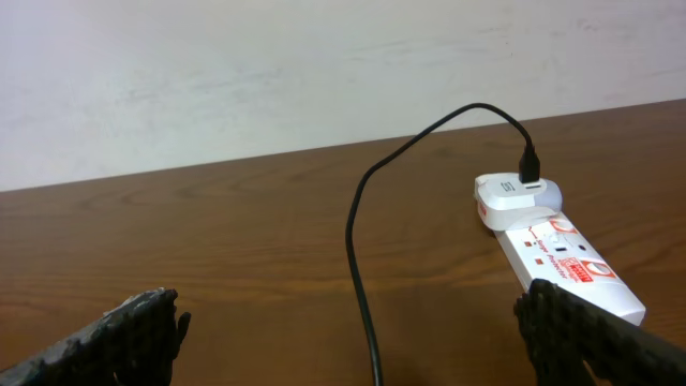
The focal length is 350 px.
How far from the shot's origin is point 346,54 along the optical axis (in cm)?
56.1

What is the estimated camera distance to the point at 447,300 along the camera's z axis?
0.302m

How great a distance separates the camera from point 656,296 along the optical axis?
0.269 m

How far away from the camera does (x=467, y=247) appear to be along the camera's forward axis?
1.152 feet

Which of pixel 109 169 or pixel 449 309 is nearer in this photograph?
pixel 449 309

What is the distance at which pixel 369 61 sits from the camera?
1.852 feet

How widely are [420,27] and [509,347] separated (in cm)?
46.1

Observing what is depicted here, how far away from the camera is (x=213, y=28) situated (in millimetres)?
552

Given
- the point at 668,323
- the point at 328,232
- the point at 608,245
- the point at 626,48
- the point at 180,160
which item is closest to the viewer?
the point at 668,323

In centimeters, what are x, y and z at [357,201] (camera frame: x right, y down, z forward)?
(2.3, 1.3, 45.5)

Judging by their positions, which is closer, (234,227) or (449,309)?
(449,309)

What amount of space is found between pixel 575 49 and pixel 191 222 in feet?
2.090

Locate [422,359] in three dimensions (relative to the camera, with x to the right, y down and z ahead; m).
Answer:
(0.063, 0.127, 0.260)

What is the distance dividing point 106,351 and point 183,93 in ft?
2.042

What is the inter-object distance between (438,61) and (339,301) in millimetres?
421

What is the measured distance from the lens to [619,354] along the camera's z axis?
62mm

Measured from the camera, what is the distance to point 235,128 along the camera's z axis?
0.639m
